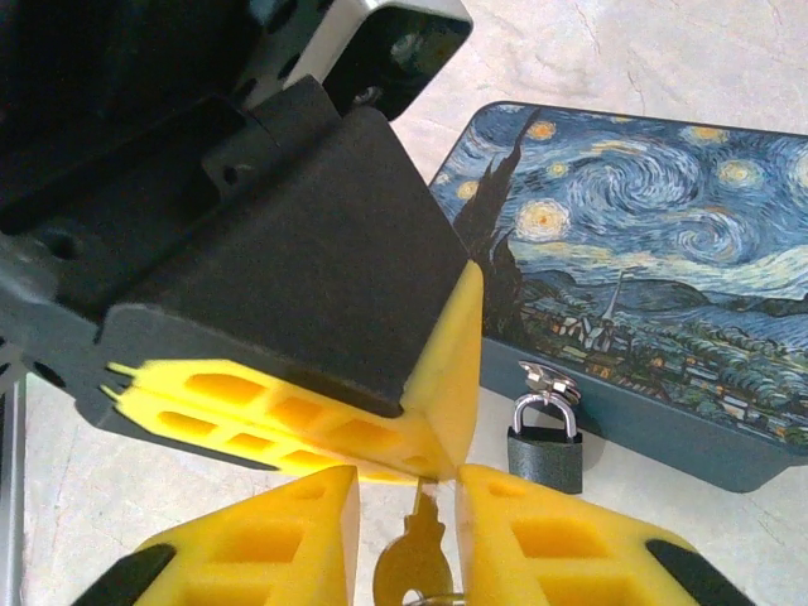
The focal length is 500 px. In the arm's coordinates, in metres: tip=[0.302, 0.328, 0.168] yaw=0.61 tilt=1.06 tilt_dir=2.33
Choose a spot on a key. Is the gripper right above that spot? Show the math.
Key: pixel (410, 567)
Where the gripper would land: (406, 491)
Gap right in the image: about -0.001 m
Gap up in the image: about -0.012 m
Image right, in the arm's axes = (cos(yaw), sin(yaw)) = (cos(0.61), sin(0.61)) = (0.820, 0.573)
Image up, in the arm's axes = (-sin(yaw), cos(yaw)) = (-0.573, 0.820)
Move = gap right * image right + gap up * image up = -0.001 * (0.820, 0.573) + (-0.012) * (-0.573, 0.820) = (0.006, -0.010) m
Target = tip + move = (0.302, 0.328) + (0.006, -0.010) = (0.308, 0.318) m
Distance to move = sqrt(0.006^2 + (-0.010)^2) = 0.012 m
Lined up (within 0.02 m)? 0.012 < 0.02, so yes
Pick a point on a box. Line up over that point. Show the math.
Box: pixel (657, 251)
Where the gripper would land: (406, 491)
Gap right in the image: about 0.080 m
Gap up in the image: about 0.099 m
Image right, in the arm's axes = (cos(yaw), sin(yaw)) = (cos(0.61), sin(0.61)) = (0.820, 0.573)
Image up, in the arm's axes = (-sin(yaw), cos(yaw)) = (-0.573, 0.820)
Move = gap right * image right + gap up * image up = 0.080 * (0.820, 0.573) + 0.099 * (-0.573, 0.820) = (0.009, 0.127) m
Target = tip + move = (0.302, 0.328) + (0.009, 0.127) = (0.311, 0.455) m
Distance to move = sqrt(0.009^2 + 0.127^2) = 0.127 m
Lined up already (within 0.02 m)? 0.127 >= 0.02, so no
